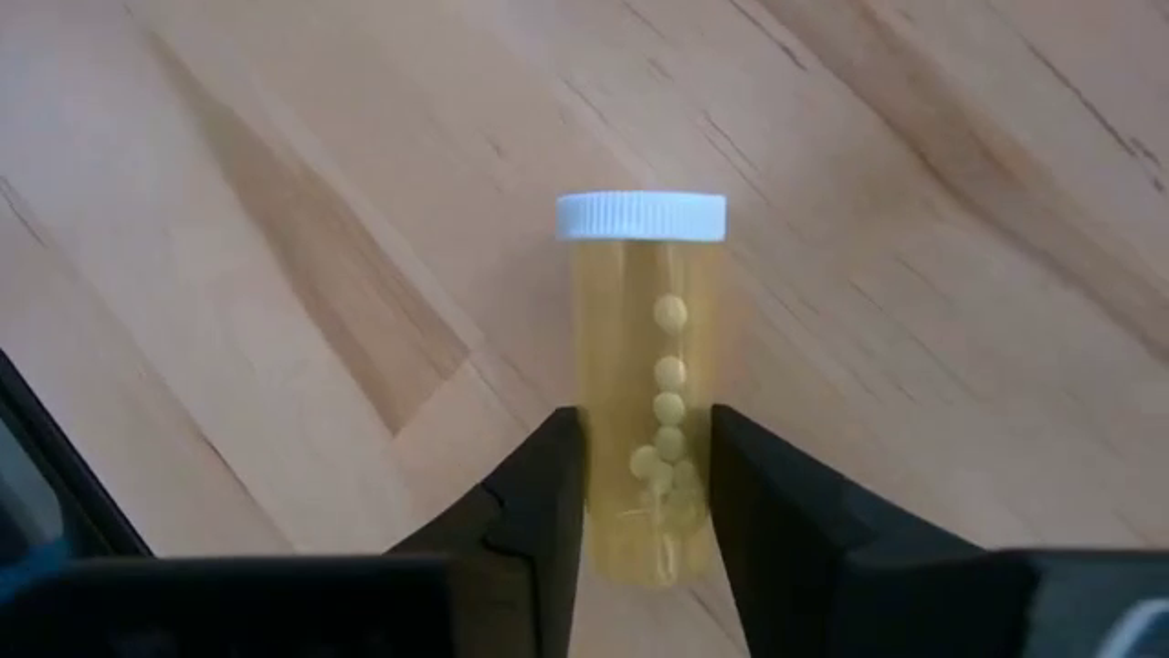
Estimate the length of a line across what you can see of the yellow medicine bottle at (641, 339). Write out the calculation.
True span ≈ 6.3 cm
Endpoints: (641, 191), (641, 582)
Span in pixels = 582 − 191 = 391 px
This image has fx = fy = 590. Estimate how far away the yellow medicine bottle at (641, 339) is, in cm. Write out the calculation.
Depth = focal length × true span ÷ span in pixels = 590 × 6.3 ÷ 391 = 9.5 cm
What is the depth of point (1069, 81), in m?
0.07
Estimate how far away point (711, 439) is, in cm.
9.7
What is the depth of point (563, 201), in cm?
9.3
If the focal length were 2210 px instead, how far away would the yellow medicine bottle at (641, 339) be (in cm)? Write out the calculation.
Depth = focal length × true span ÷ span in pixels = 2210 × 6.3 ÷ 391 = 35.6 cm
